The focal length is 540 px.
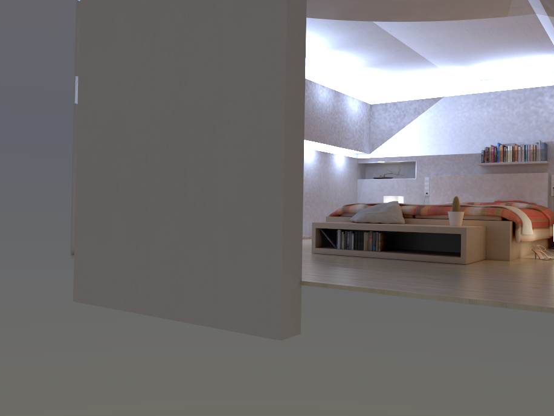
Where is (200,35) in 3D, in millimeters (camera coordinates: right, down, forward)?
(-504, -1128, 3508)

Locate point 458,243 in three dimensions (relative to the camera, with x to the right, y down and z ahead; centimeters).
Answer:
(170, 33, 500)

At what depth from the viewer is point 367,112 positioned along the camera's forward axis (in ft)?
28.9

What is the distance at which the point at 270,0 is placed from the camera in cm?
318

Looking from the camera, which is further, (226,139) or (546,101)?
(546,101)

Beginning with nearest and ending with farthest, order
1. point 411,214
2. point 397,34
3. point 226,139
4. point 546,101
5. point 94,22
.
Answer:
point 226,139 → point 94,22 → point 411,214 → point 397,34 → point 546,101

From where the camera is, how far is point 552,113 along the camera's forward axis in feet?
24.2

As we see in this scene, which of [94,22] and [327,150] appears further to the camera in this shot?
[327,150]

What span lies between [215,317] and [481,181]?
18.5 feet

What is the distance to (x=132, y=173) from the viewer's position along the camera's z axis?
12.7 ft

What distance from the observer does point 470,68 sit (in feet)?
23.7

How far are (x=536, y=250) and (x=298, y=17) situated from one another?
3.40 m

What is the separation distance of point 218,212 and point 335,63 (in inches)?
172

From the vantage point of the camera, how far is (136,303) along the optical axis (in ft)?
12.6

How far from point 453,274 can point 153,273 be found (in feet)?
6.84

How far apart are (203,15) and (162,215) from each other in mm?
1359

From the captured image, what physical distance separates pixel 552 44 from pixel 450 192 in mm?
2602

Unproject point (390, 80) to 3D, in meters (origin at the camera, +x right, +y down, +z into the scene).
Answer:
(1.70, -1.91, 8.00)

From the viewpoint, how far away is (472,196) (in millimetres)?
7870

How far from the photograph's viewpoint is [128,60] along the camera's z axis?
3917 millimetres

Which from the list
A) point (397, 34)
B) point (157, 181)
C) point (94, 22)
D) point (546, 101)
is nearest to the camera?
point (157, 181)

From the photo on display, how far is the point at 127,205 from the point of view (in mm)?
3906

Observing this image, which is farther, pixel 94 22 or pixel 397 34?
pixel 397 34
